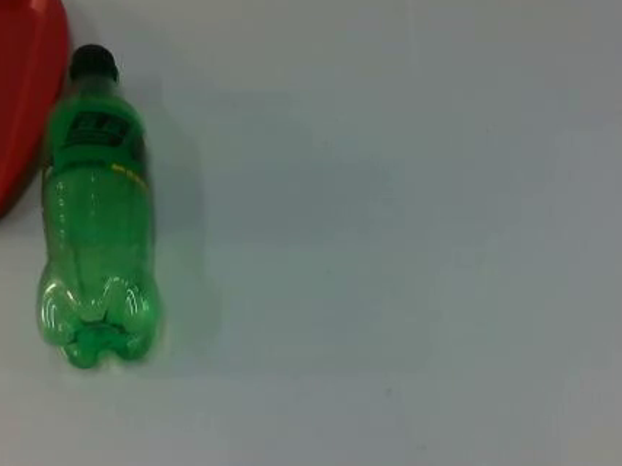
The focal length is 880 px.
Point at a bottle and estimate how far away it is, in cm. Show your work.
Pixel: (96, 300)
Edges: (42, 206), (150, 206)
Size in pixels = 150 - 42 = 108 px
Physical size: about 5.8 cm
Distance from the camera = focal length * physical size / size in pixels = 880 * 5.8 / 108 = 47.3 cm
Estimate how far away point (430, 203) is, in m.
0.551
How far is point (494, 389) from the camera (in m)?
0.462
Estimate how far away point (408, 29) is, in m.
0.669
